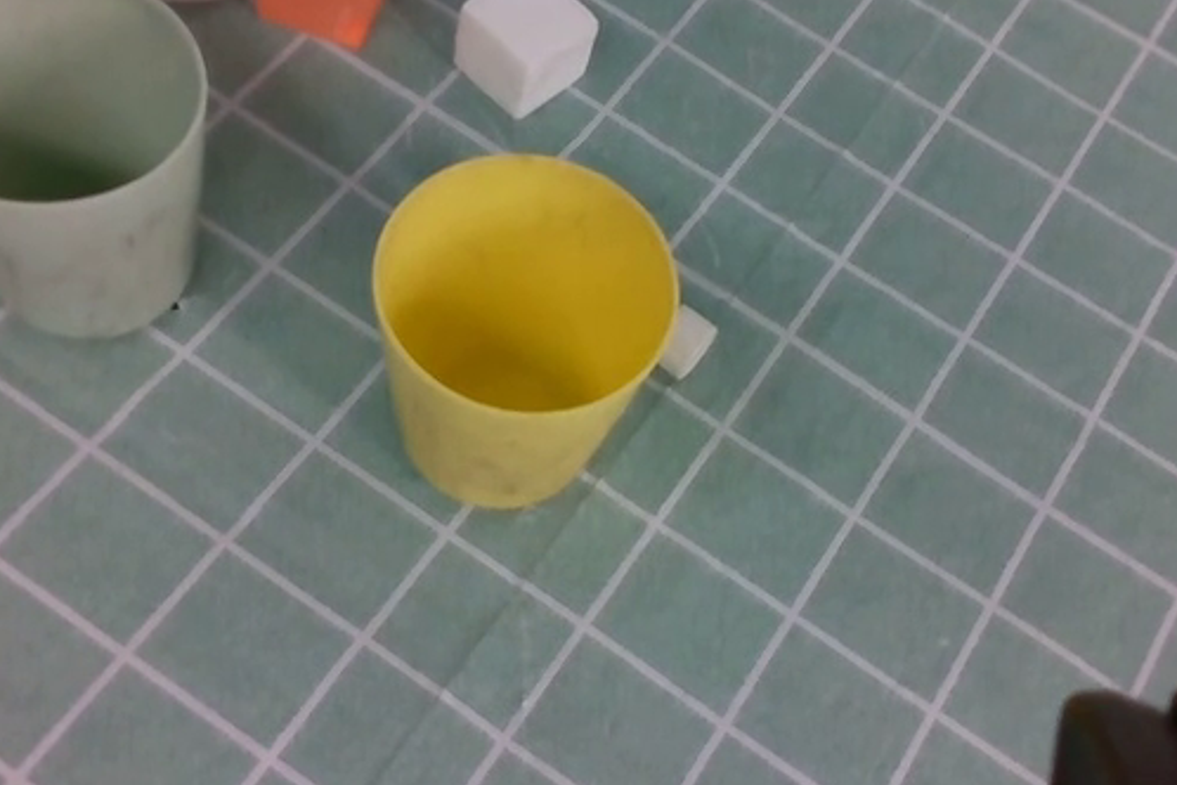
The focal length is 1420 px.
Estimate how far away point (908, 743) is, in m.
0.417
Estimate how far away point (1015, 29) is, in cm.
56.3
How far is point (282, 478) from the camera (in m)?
0.420
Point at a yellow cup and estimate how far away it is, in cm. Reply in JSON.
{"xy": [518, 325], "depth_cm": 43.6}
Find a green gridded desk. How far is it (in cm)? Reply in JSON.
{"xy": [972, 313], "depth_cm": 49.4}
